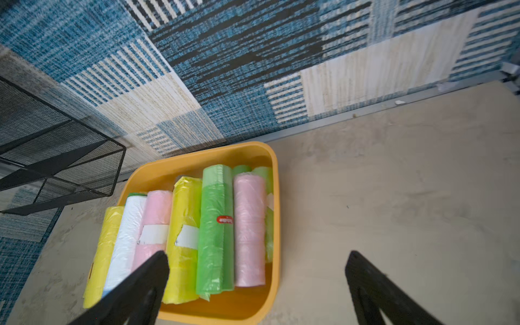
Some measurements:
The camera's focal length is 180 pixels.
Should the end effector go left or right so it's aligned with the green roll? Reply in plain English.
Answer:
Hmm, left.
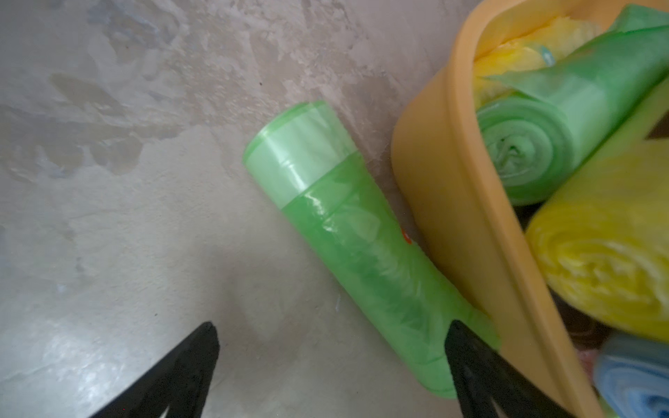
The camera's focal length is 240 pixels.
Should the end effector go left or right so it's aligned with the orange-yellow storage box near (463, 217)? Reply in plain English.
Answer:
Hmm, right.
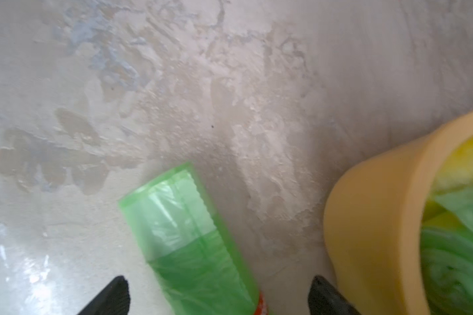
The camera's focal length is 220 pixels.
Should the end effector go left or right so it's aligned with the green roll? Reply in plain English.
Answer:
Hmm, left.
